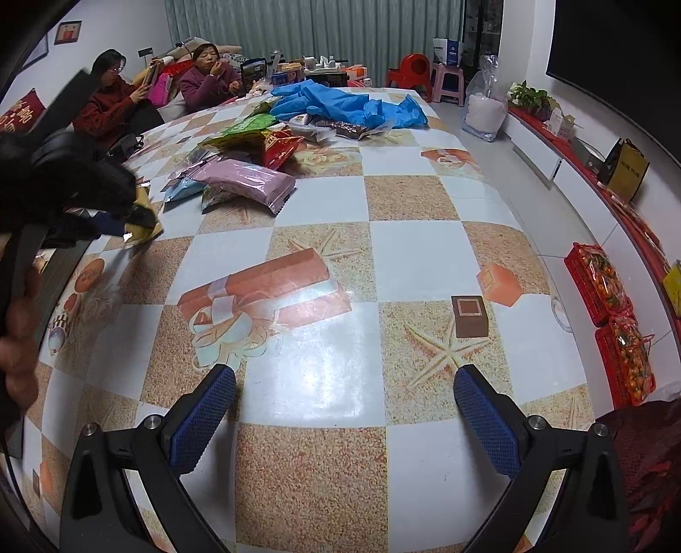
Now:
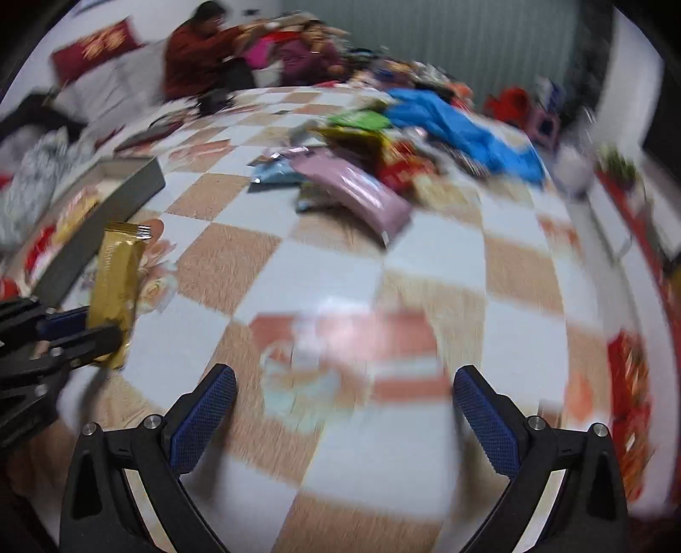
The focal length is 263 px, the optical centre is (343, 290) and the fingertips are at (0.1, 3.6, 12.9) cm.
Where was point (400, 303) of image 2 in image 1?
[292, 250]
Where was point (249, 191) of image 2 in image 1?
[165, 211]
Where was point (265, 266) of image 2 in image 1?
[183, 259]
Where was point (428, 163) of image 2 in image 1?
[300, 138]
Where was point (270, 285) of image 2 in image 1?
[188, 271]
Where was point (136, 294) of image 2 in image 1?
[93, 318]
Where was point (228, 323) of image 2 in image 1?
[162, 310]
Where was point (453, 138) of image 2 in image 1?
[328, 112]
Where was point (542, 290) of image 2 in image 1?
[430, 205]
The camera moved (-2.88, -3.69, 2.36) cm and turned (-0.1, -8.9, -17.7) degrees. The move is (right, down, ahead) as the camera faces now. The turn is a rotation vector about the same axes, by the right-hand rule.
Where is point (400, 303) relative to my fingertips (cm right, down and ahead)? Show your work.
Match in image 1: (292, 250)
Lens distortion: small
Without the rotation = (292, 250) rotated by (0.1, 8.9, 17.7) degrees = (347, 243)
Shift in y = 243 - 303 = -60 px
Pixels from centre = 243 - 290 = -47 px
Depth = (focal length · move down - pixels from centre · move ahead) / shift = (263 · (-3.69) - (-47) · 2.36) / (-60) = (-970.47 - (-110.92)) / (-60) = -859.55 / (-60) = 14.3 cm
Right of the camera = (x - centre x) · depth / focal length = (400 - 343) · 14.3 / 263 = 3.1 cm
Down from the camera = (y - centre y) · depth / focal length = (303 - 290) · 14.3 / 263 = 0.7 cm
From the fingertips = (right, down, depth) - fingertips = (3.1, 0.7, 14.3) - (0.1, 3.6, 12.9) = (3.0, -2.9, 1.4) cm
Between the fingers? no
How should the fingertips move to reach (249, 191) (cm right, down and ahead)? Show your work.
Match in image 1: (165, 211)
Lens distortion: too large to triangulate
Estimated depth ≈ 19.6 cm
Right of the camera ≈ -7.7 cm
Down from the camera ≈ -8.2 cm
From the fingertips = (right, down, depth) - fingertips = (-7.7, -8.2, 19.6) - (0.1, 3.6, 12.9) = (-7.8, -11.8, 6.7) cm
Between the fingers? no
